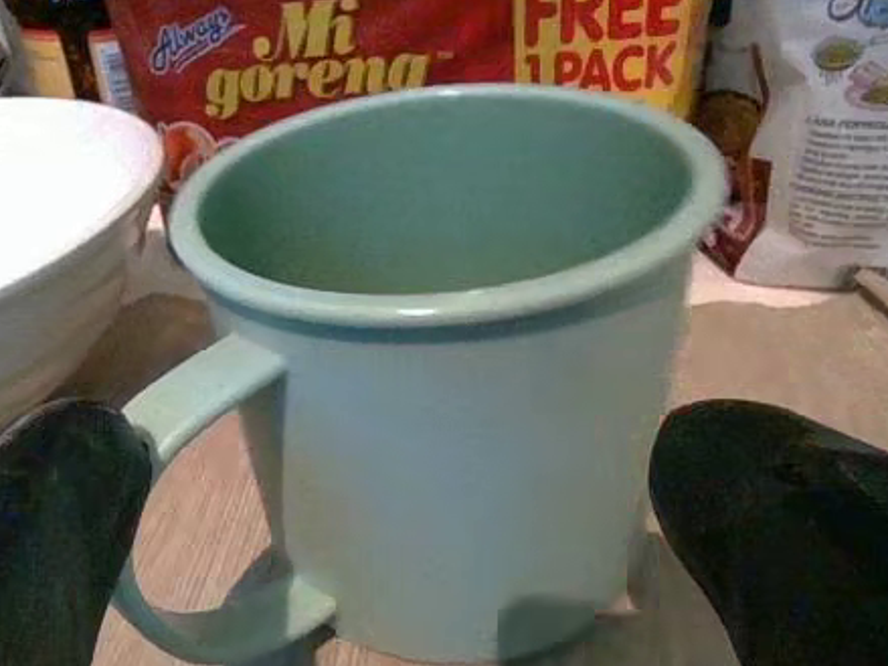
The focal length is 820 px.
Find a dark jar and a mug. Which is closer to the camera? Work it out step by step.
Dark jar: at (55, 3), depth ≈ 30.2 cm
Mug: at (441, 272), depth ≈ 17.7 cm
Comparison: 17.7 < 30.2
Closer to the camera: mug
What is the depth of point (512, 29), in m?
0.225
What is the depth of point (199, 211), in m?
0.133
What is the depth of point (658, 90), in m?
0.228
